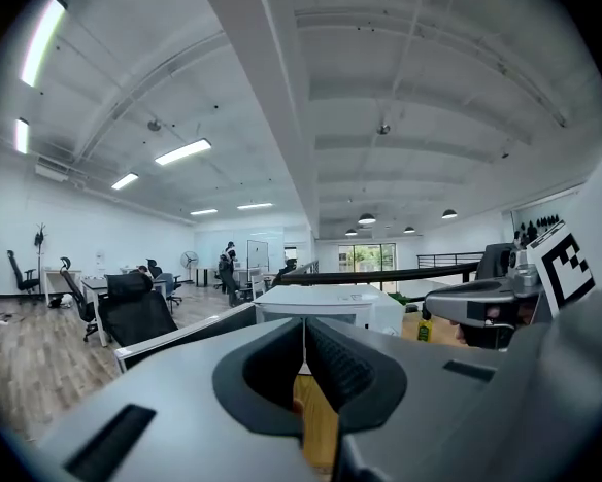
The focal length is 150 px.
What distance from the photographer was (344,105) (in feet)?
8.268

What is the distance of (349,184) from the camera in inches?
228.83

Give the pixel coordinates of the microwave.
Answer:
(325, 301)

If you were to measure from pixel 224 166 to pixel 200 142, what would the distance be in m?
2.565

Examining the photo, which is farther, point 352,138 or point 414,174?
point 414,174

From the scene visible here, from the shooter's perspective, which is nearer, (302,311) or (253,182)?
(302,311)

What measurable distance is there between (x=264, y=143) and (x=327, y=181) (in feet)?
9.228

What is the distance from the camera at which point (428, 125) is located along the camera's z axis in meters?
2.619

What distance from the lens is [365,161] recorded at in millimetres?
4382

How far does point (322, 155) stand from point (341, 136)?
0.848 meters

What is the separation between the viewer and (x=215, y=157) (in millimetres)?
3882

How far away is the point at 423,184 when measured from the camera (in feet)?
17.534

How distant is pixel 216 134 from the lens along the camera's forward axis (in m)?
3.031

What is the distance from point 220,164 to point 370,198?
6118 millimetres

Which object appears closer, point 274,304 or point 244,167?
point 274,304

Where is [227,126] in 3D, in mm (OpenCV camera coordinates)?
(-1649, -2570, 2846)

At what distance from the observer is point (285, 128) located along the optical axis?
1237mm

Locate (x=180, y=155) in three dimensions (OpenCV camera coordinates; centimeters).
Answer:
(-221.8, -159.6, 226.2)
